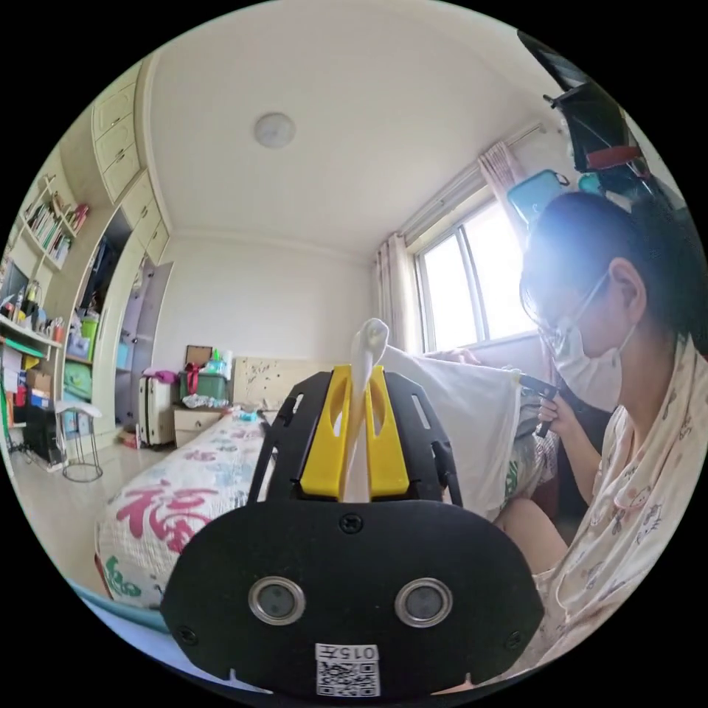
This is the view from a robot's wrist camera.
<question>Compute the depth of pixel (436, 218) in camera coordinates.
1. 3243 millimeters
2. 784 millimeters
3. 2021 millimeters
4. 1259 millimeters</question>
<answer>1. 3243 millimeters</answer>
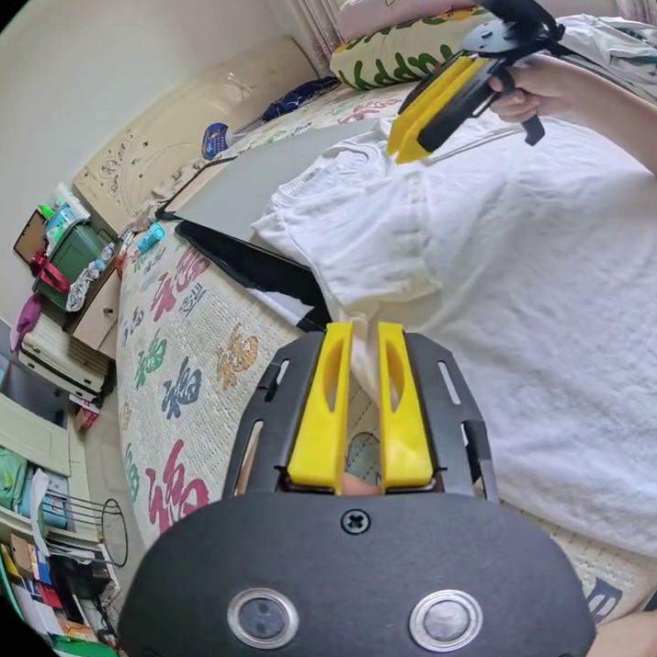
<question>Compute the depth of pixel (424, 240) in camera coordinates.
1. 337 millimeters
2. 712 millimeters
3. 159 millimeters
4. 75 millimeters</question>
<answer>1. 337 millimeters</answer>
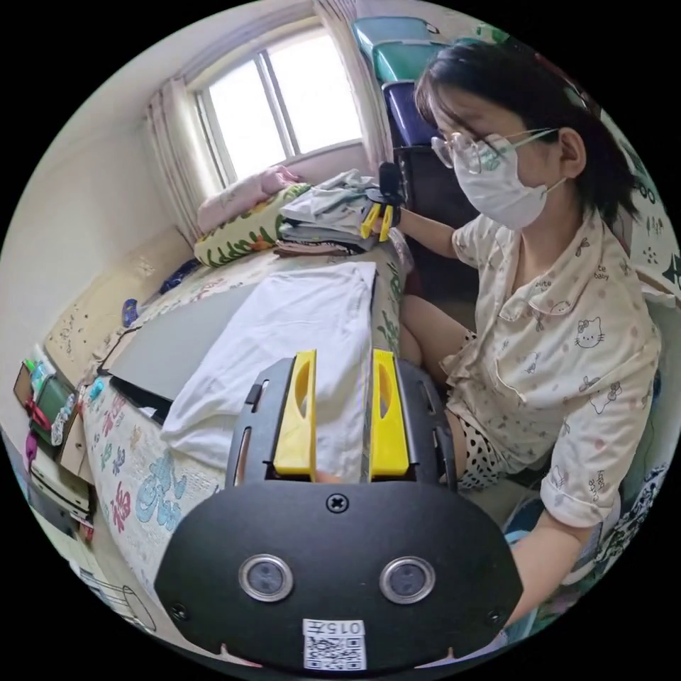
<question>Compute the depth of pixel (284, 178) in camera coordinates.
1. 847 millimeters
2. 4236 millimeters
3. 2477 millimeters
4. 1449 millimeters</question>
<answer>4. 1449 millimeters</answer>
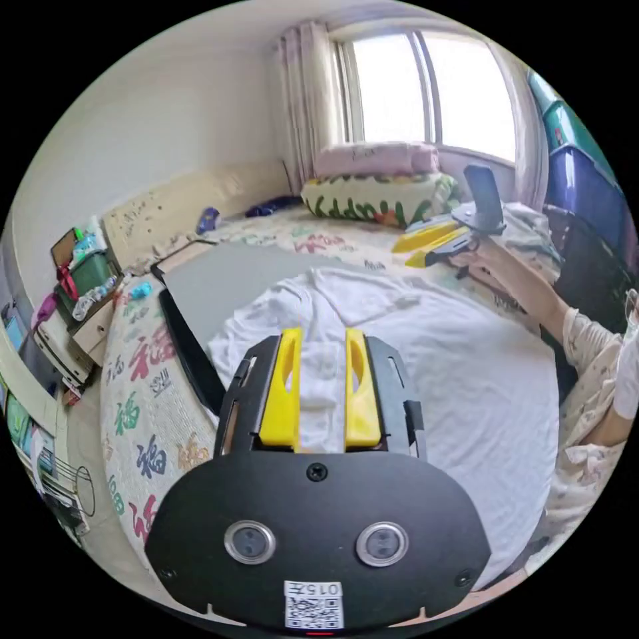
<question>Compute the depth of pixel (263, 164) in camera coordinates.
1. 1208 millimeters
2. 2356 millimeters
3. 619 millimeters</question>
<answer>2. 2356 millimeters</answer>
